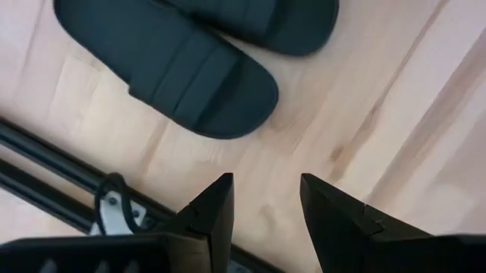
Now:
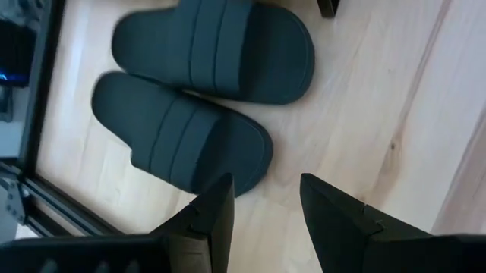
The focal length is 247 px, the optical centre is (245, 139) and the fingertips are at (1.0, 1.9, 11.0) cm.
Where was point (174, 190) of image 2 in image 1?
[161, 120]
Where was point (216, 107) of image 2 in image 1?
[232, 47]
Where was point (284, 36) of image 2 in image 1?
out of view
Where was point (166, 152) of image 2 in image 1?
[174, 87]
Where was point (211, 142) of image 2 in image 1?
[226, 83]
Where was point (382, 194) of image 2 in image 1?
[358, 144]
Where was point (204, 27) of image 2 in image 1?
out of view
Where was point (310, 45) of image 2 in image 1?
[337, 4]
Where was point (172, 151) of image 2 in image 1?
[181, 86]
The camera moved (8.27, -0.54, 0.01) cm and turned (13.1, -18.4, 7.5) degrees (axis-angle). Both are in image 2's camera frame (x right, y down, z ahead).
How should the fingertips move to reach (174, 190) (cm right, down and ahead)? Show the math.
Match in image 1: (161, 120)
Lens distortion: small
With the camera's turn undone = (161, 120) rotated by (-13.1, 18.4, -7.5) degrees = (245, 182)
Disparity in x = 245 - 174 = 71 px
Pixels from centre = 245 - 245 = 0 px
Depth = (focal length * move right - pixels from centre * move ahead) / disparity = (247 * 8.27 - 0 * 0.01) / 71 = (2042.69 - 0) / 71 = 2042.69 / 71 = 28.8 cm
Right of the camera = (x - centre x) * depth / focal length = (174 - 245) * 28.8 / 247 = -8.3 cm
Down from the camera = (y - centre y) * depth / focal length = (190 - 139) * 28.8 / 247 = 5.9 cm
From the fingertips = (right, down, depth) - fingertips = (-8.3, 5.9, 28.8) - (1.0, 1.9, 11.0) = (-9.3, 4.0, 17.8) cm
Is that point where the fingertips would close? no
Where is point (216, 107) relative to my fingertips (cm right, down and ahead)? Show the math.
Match in image 1: (232, 47)
Lens distortion: small
With the camera's turn undone = (232, 47) rotated by (-13.1, 18.4, -7.5) degrees = (303, 103)
Disparity in x = 303 - 216 = 87 px
Pixels from centre = 303 - 245 = 58 px
Depth = (focal length * move right - pixels from centre * move ahead) / disparity = (247 * 8.27 - 58 * 0.01) / 87 = (2042.69 - 0.58) / 87 = 2042.11 / 87 = 23.5 cm
Right of the camera = (x - centre x) * depth / focal length = (216 - 245) * 23.5 / 247 = -2.8 cm
Down from the camera = (y - centre y) * depth / focal length = (107 - 139) * 23.5 / 247 = -3.0 cm
From the fingertips = (right, down, depth) - fingertips = (-2.8, -3.0, 23.5) - (1.0, 1.9, 11.0) = (-3.8, -4.9, 12.5) cm
Is that point where the fingertips would close? no
